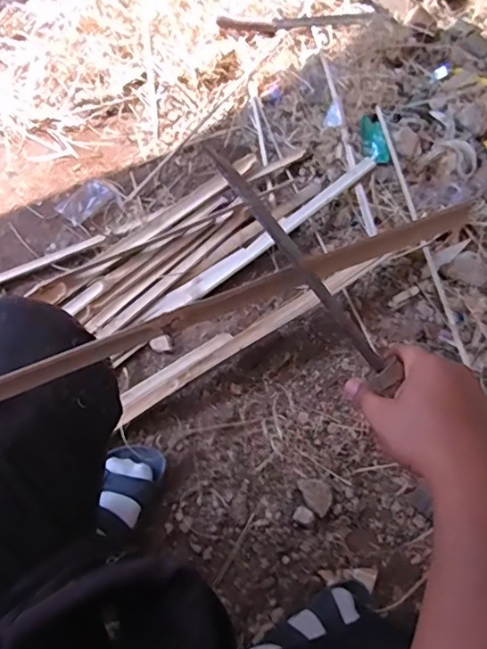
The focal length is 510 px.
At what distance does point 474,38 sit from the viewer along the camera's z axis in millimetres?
1278

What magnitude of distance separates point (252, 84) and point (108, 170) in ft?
1.248

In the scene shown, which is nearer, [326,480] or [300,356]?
[326,480]

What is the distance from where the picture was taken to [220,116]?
1.158 meters

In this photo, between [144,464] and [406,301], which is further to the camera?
[406,301]

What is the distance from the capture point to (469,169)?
3.406 ft

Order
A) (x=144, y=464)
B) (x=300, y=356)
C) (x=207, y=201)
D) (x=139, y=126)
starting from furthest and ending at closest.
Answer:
(x=139, y=126) → (x=207, y=201) → (x=300, y=356) → (x=144, y=464)

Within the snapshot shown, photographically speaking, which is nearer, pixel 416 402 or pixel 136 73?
pixel 416 402

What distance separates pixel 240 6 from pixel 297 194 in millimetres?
539

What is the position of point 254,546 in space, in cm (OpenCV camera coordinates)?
(1.7, 33.6, 75.9)

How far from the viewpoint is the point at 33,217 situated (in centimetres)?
103.9

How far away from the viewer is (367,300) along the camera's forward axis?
95.8 centimetres

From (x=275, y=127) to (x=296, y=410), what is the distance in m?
0.638

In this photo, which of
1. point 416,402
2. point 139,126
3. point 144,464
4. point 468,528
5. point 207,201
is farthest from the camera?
point 139,126

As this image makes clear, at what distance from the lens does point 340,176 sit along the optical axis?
1.047 m

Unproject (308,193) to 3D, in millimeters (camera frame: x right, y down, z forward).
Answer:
(133, -268, 1064)

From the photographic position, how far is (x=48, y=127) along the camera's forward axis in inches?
44.98

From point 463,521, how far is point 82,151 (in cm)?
105.5

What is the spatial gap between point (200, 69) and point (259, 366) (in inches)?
28.32

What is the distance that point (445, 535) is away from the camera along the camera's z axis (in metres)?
0.319

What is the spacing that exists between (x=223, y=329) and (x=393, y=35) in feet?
2.564

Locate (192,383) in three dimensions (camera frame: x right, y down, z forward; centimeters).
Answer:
(-8.7, 10.1, 86.7)

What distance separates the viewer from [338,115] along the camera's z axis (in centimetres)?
112.0
